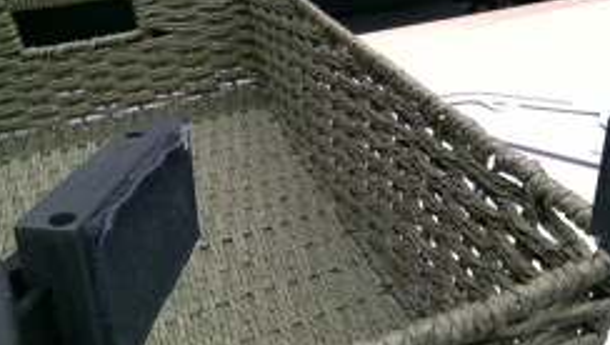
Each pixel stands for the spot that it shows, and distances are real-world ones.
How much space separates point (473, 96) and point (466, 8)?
93.3cm

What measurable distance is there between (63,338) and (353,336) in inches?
7.64

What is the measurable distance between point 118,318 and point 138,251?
0.034 feet

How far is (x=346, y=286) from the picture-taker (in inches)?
11.07

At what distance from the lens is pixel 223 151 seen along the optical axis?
1.315 feet

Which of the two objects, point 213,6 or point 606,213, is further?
point 213,6

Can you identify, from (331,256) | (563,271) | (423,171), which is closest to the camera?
(563,271)

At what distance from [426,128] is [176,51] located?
29.0cm

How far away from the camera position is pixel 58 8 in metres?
1.88

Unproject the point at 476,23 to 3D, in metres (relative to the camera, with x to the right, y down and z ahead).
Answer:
(0.196, -0.170, 0.595)

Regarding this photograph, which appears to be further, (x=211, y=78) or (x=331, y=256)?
(x=211, y=78)

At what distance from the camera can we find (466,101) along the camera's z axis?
1.441ft

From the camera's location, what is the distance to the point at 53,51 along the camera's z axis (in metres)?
0.41

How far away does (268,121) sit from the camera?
0.43 metres

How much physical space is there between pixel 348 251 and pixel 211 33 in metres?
0.23

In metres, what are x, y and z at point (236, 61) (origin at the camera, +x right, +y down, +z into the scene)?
(-0.056, -0.094, 0.458)

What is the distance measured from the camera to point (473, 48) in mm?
534

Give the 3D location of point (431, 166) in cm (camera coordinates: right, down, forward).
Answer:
(4.9, -0.3, 20.6)

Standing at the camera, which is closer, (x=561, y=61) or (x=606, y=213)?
(x=606, y=213)

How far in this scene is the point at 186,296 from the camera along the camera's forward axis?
0.28 meters

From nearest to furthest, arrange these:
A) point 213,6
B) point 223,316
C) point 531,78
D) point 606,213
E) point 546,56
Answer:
point 606,213
point 223,316
point 213,6
point 531,78
point 546,56

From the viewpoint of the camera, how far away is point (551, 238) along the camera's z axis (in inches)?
5.82
